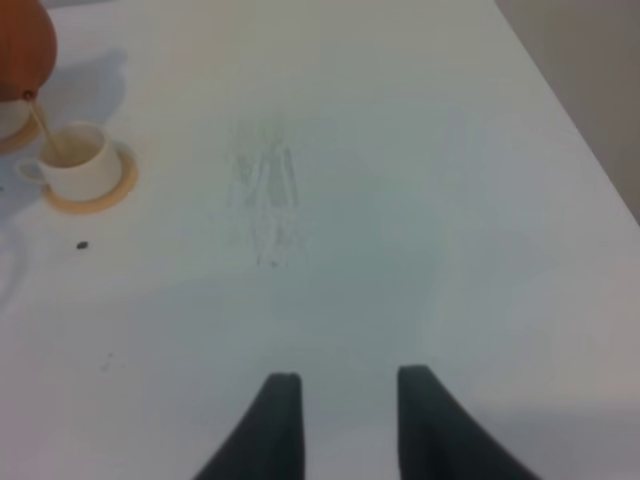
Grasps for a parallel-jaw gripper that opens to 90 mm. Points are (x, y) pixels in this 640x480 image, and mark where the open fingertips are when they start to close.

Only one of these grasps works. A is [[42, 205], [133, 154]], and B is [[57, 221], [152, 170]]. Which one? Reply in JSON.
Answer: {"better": "A", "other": "slips"}

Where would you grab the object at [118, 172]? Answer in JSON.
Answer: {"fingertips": [[35, 190], [132, 154]]}

